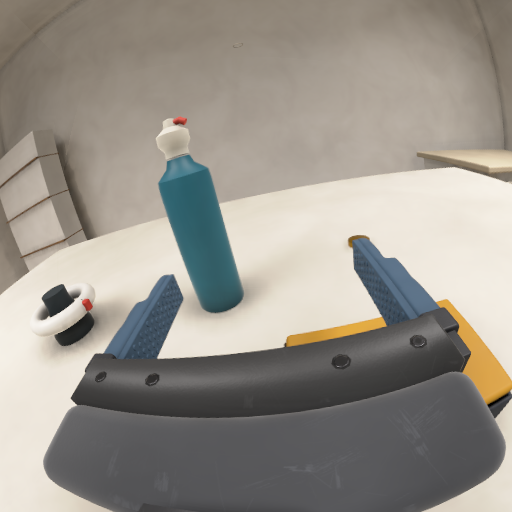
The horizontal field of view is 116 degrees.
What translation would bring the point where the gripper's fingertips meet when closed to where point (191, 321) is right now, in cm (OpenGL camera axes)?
(-8.3, -7.1, -14.5)

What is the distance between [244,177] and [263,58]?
3.064 feet

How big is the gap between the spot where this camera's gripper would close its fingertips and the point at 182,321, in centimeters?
19.1

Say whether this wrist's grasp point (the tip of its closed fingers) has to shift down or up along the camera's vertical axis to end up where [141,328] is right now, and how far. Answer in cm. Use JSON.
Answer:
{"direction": "down", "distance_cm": 2.5}

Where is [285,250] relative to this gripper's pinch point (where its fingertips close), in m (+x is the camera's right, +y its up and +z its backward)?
(0.045, 0.019, -0.269)

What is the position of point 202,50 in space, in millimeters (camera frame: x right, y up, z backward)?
(-395, 1516, -1410)

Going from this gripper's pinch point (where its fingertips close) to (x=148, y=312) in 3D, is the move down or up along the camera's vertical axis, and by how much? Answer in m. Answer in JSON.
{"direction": "down", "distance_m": 0.019}

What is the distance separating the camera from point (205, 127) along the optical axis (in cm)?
168.0

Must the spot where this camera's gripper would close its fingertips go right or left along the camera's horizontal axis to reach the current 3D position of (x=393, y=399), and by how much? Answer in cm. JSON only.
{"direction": "right", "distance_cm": 2.4}

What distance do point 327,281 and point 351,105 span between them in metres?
1.800

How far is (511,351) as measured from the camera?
12.9 centimetres

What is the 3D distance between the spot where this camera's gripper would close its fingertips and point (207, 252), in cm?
12.9

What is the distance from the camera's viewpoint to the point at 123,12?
3.919ft

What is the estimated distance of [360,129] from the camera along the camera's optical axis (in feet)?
5.347

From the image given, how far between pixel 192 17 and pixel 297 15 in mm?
790

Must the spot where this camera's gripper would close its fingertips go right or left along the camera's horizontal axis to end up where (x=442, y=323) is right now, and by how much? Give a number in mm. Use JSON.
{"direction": "right", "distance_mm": 57}

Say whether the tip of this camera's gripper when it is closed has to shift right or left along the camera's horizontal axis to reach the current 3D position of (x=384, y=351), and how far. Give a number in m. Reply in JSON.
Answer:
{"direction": "right", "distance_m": 0.027}

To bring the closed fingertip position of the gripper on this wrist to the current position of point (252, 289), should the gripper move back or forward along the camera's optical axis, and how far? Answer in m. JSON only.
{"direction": "forward", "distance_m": 0.182}

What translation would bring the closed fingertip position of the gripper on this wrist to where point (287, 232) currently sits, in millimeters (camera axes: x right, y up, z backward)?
(58, 56, -342)

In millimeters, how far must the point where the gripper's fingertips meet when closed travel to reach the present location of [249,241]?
345
